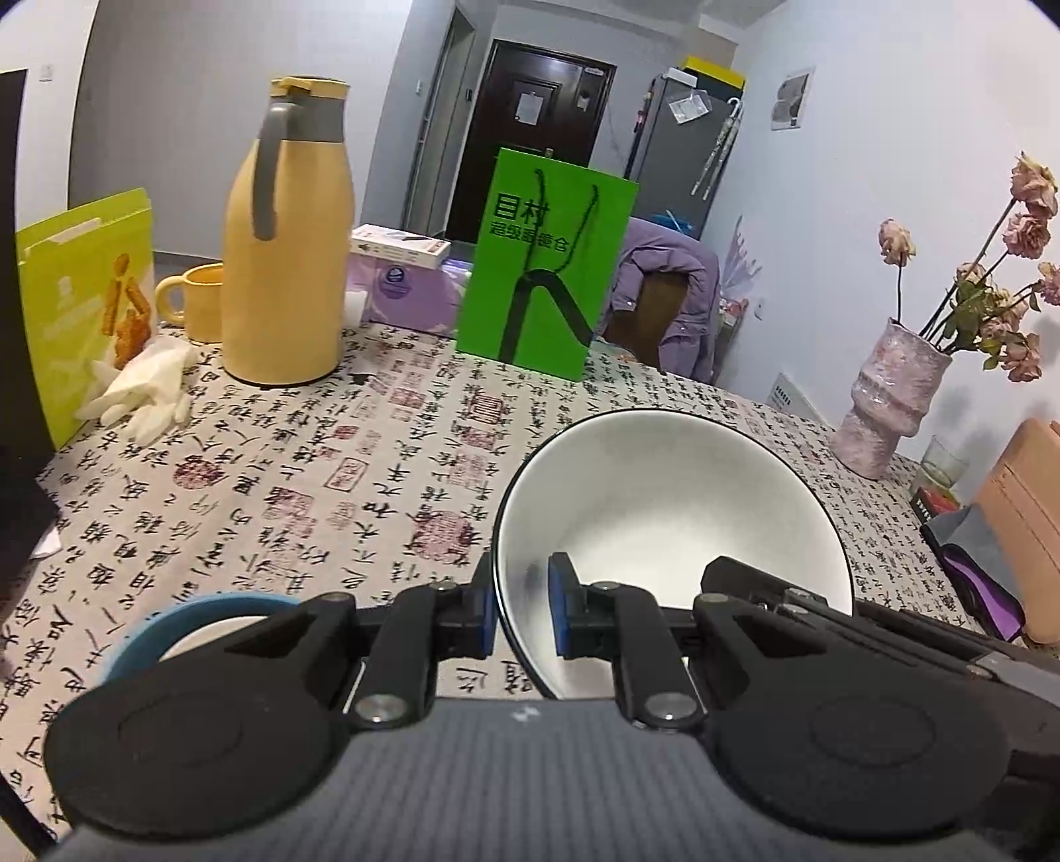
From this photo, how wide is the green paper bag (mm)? about 178mm
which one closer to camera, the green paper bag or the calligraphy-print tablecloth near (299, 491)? the calligraphy-print tablecloth
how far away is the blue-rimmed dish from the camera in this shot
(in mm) about 186mm
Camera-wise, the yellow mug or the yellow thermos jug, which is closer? the yellow thermos jug
